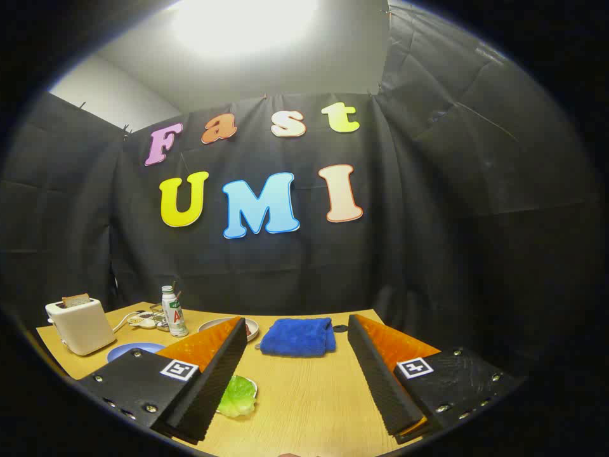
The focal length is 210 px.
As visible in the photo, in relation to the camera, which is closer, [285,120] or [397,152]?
[397,152]

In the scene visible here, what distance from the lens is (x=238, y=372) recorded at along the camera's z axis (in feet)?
1.178

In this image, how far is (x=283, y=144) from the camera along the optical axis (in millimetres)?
958

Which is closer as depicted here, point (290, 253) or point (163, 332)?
point (163, 332)

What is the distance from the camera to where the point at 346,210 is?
2.960ft

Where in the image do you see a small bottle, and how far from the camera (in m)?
(174, 311), 0.512 m

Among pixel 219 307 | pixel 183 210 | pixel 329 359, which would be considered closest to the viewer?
pixel 329 359

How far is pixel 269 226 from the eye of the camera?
35.49 inches

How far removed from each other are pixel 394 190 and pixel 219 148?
917 millimetres

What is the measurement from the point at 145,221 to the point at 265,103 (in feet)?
3.420

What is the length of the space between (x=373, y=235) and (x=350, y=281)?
25.5cm

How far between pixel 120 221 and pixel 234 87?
5.971ft

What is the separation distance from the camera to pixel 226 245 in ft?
2.949

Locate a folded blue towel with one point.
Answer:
[297, 336]

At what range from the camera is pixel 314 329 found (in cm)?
48.6

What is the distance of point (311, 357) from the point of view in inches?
17.25

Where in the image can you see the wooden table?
[316, 400]

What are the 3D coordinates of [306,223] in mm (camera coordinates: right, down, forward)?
(10, -24, 901)

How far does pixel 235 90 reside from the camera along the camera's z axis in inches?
63.84

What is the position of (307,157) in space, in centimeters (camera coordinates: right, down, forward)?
(1.9, -38.9, 94.4)
